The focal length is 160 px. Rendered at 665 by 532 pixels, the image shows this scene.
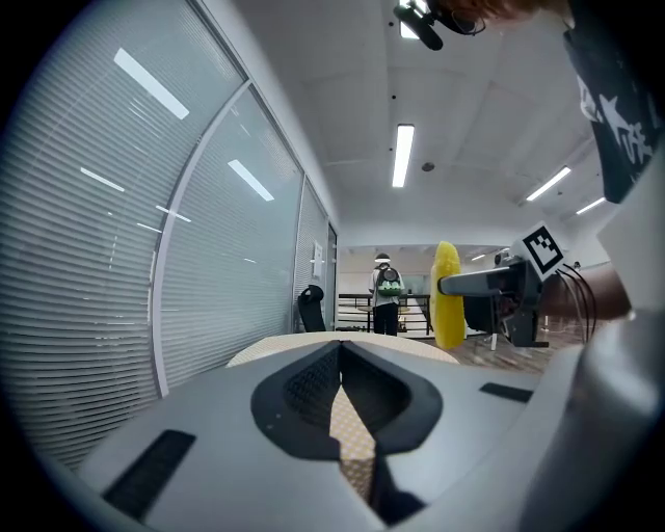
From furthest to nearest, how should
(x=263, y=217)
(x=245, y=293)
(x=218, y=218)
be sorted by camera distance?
1. (x=263, y=217)
2. (x=245, y=293)
3. (x=218, y=218)

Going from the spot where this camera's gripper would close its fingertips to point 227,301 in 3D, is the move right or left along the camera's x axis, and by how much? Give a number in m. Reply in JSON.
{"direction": "left", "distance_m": 0.571}

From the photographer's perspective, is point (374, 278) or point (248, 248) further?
point (374, 278)

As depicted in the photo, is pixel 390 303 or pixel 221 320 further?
pixel 390 303

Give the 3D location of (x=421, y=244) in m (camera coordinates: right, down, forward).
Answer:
(1.995, -0.475, 3.344)

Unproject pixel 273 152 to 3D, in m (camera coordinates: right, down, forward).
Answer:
(-0.494, -0.916, 1.062)

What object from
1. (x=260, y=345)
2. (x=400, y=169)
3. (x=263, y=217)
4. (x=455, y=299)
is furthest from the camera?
(x=400, y=169)

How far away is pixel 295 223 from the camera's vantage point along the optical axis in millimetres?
1507

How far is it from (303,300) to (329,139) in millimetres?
2713

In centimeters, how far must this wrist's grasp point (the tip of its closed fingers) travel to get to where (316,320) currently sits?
152.2

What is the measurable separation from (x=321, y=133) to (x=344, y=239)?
2280 mm

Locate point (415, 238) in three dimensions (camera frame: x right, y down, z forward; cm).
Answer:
(186.2, -62.3, 339.0)

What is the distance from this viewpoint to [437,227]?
3304 millimetres

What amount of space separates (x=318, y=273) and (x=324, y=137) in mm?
2349

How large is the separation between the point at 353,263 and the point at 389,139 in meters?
3.40

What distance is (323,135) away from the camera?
7.380 ft

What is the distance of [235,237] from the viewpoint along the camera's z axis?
0.78 m

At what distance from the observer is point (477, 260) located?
14.967ft

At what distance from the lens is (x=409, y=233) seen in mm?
3433

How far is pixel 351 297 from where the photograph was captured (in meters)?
4.15

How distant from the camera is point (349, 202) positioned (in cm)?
382.7

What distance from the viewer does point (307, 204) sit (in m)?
1.79

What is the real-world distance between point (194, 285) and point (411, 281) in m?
5.31

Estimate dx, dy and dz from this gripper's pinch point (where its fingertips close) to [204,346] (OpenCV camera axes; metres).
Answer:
(-0.606, 0.320, 0.437)

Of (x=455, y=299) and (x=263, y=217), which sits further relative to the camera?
(x=263, y=217)

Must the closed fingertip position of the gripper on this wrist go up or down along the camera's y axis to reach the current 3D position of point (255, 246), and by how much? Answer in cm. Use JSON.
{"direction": "up", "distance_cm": 17.3}

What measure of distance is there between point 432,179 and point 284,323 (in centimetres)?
404.2
